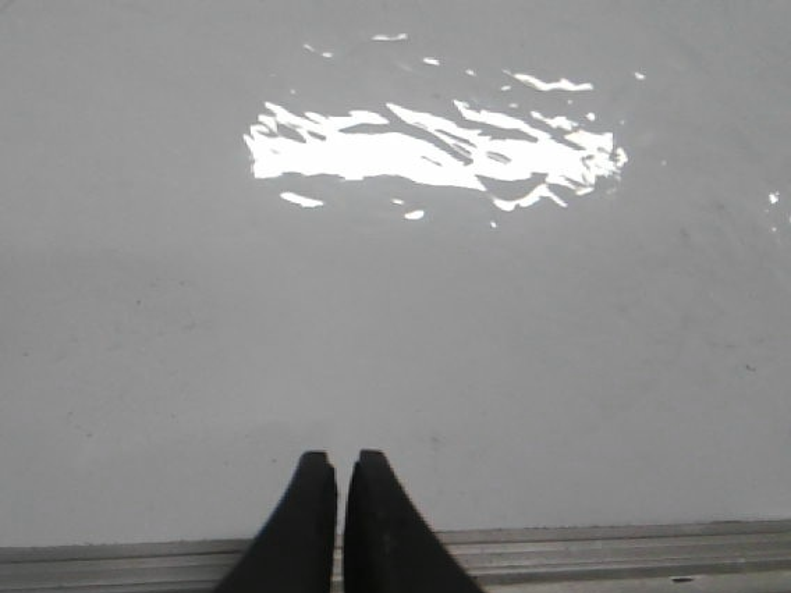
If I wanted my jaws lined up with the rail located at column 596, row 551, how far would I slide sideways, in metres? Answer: Something like 0.060 metres right.
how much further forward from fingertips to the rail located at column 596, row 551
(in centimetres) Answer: Looks like 3.5 centimetres.
